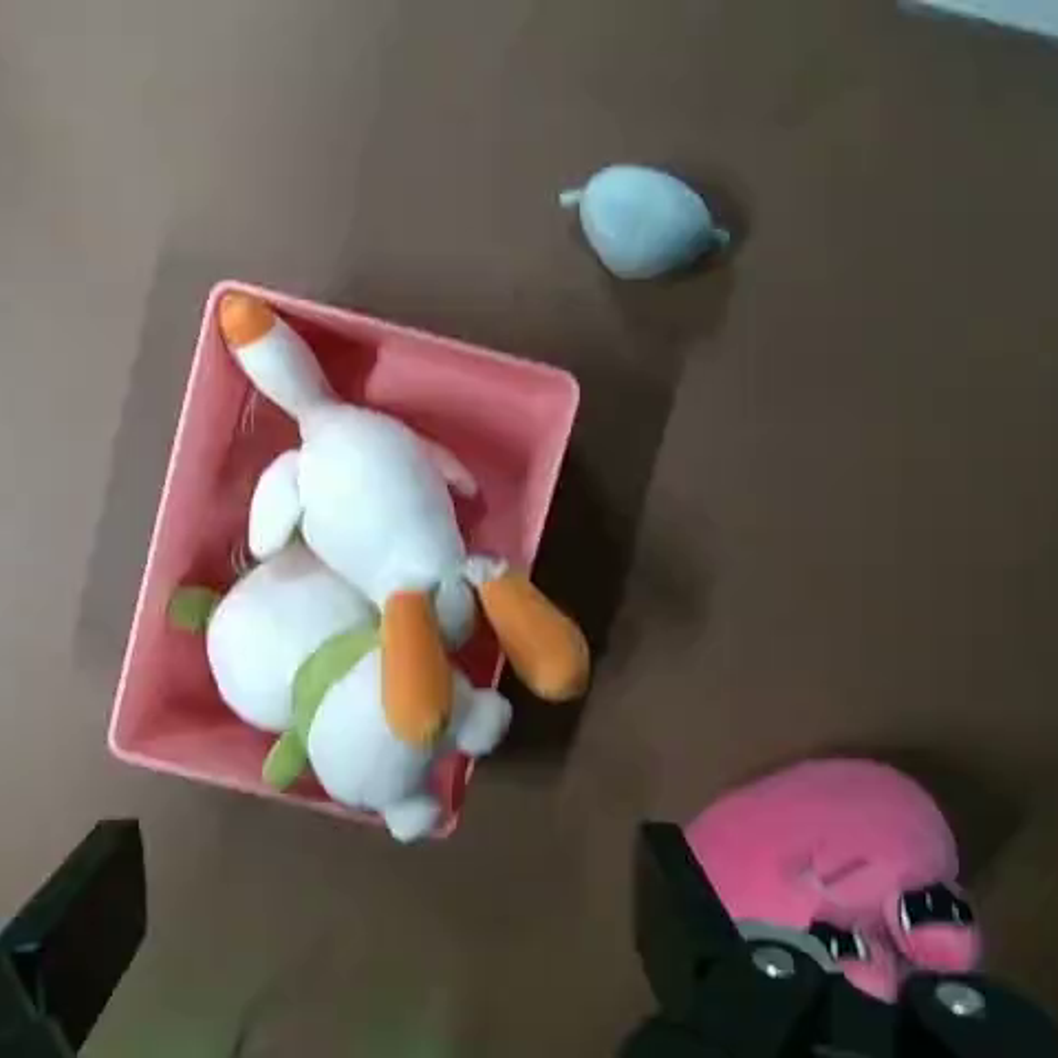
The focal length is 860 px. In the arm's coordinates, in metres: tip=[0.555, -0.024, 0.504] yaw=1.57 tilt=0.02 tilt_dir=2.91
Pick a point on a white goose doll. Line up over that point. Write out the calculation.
White goose doll: at (294, 633)
Where the gripper would land: (427, 562)
Error right in the picture ≈ -0.088 m
Error up in the picture ≈ -0.048 m
Picture right, in the arm's axes = (cos(yaw), sin(yaw)) = (cos(1.57), sin(1.57)) = (0.001, 1.000)
Picture up, in the arm's axes = (-sin(yaw), cos(yaw)) = (-1.000, 0.001)
Move = error right · picture right + error up · picture up = -0.088 · (0.001, 1.000) + (-0.048) · (-1.000, 0.001) = (0.048, -0.088) m
New position = tip + move = (0.555, -0.024) + (0.048, -0.088) = (0.603, -0.112) m
Distance to move = √(0.048² + (-0.088)²) = 0.100 m
Lined up before the move (within 0.02 m)? 0.100 ≥ 0.02, so no
